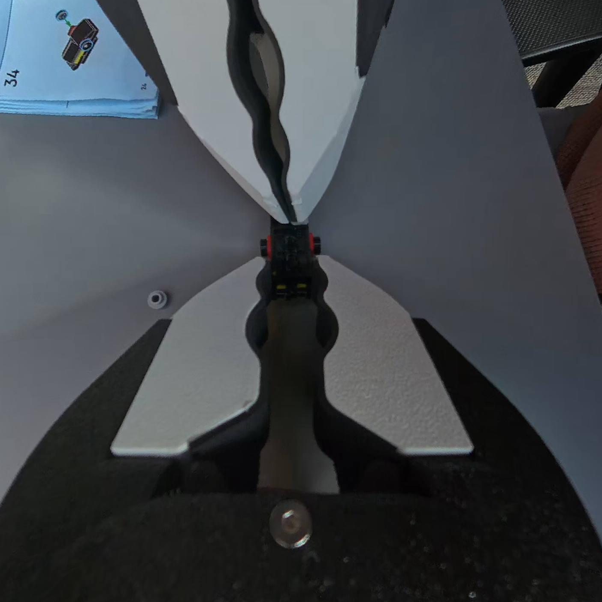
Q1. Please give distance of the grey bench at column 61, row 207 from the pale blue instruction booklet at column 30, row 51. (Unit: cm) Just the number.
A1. 8.6

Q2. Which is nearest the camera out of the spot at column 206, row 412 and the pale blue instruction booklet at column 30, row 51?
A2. spot at column 206, row 412

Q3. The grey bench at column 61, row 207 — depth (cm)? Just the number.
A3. 15.7

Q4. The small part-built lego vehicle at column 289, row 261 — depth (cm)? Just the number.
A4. 13.7

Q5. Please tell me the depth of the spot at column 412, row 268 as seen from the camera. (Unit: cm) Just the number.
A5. 15.2

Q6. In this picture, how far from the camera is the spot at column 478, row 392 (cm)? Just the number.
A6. 7.5

